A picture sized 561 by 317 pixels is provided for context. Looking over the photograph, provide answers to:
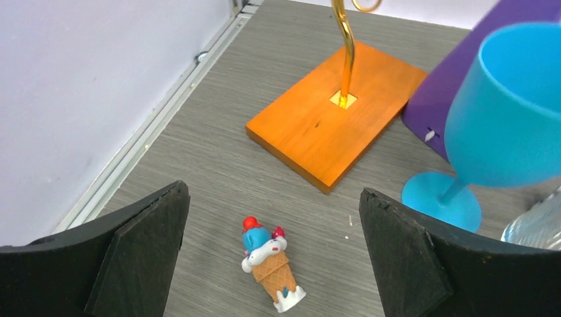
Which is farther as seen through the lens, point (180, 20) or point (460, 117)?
point (180, 20)

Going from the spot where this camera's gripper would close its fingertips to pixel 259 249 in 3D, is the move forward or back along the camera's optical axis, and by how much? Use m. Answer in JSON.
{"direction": "forward", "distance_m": 0.078}

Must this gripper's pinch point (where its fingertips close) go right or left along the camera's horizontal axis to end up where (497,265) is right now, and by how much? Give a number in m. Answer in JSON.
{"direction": "right", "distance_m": 0.048}

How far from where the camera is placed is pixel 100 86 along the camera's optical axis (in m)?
0.342

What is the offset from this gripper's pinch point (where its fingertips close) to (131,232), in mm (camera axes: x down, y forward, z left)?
(6, -57, 45)

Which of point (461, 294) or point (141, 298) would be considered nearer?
point (461, 294)

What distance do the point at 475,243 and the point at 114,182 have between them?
34.1 cm

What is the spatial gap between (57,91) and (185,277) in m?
0.234

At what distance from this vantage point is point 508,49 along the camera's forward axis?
0.180 meters

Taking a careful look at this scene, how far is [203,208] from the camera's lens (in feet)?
0.958

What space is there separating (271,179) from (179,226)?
175 millimetres

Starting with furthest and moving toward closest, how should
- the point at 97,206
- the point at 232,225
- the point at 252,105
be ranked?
the point at 252,105
the point at 97,206
the point at 232,225

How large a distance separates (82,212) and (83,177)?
0.216 feet

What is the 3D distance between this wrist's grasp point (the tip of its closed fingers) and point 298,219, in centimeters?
13.9

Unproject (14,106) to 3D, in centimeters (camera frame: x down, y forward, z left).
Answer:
(-4.9, 26.3, 24.8)

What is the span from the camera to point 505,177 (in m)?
0.177

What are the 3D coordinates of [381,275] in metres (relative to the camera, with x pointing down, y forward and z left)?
(0.049, 0.121, -0.043)

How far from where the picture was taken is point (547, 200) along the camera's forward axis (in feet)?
0.604

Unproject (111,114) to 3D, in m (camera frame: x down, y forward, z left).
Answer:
(-0.058, 0.369, 0.220)

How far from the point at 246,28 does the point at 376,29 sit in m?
0.209

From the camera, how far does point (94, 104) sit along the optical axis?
1.120ft

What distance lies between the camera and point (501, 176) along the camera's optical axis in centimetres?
17.8

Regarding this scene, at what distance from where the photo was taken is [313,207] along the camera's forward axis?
0.942ft

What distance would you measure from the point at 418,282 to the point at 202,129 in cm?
30.5

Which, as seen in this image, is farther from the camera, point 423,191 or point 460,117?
point 423,191

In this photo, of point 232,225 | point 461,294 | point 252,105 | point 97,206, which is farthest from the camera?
point 252,105

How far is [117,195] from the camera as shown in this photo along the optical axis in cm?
30.4
